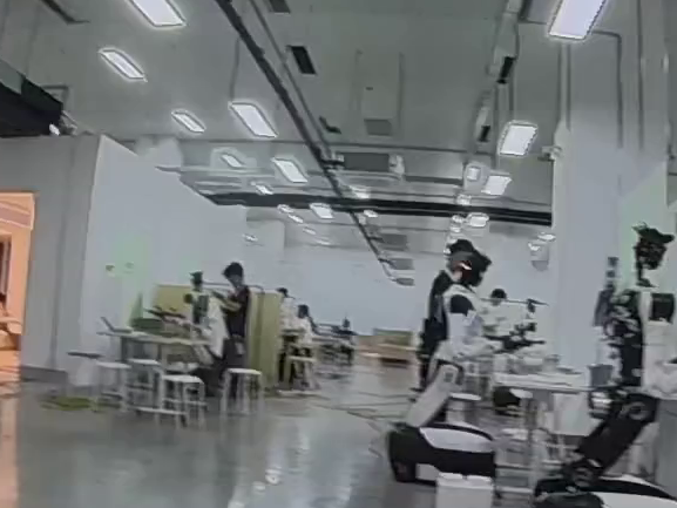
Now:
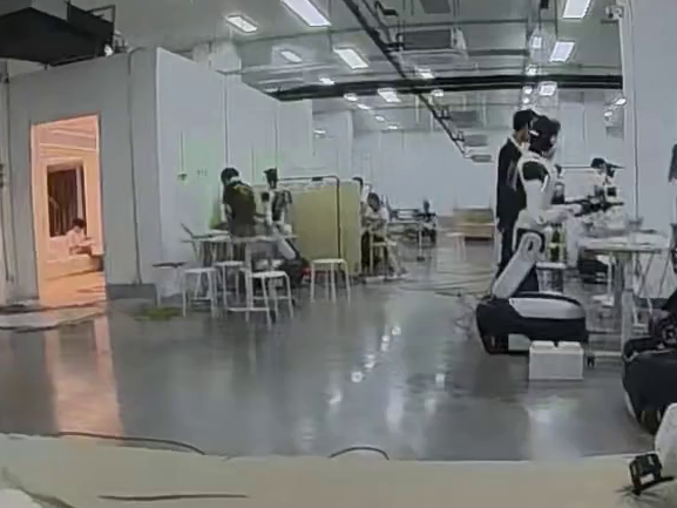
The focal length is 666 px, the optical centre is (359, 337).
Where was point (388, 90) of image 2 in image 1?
[322, 206]
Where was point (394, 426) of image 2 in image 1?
out of view
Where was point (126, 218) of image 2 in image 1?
[47, 301]
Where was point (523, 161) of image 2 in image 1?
[451, 293]
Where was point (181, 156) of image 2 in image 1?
[110, 247]
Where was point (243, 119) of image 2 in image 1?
[176, 218]
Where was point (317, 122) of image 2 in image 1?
[249, 229]
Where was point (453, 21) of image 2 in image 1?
[393, 145]
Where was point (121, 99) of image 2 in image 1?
[60, 180]
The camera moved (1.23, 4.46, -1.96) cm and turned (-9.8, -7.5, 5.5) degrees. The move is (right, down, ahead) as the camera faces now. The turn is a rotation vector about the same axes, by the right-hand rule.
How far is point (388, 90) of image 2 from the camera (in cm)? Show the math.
Same point in image 1: (322, 206)
Lens distortion: too large to triangulate
Depth by eye: about 793.6 cm
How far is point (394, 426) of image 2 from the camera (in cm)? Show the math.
Same point in image 1: out of view, so can't triangulate
Depth by eye: about 305.5 cm
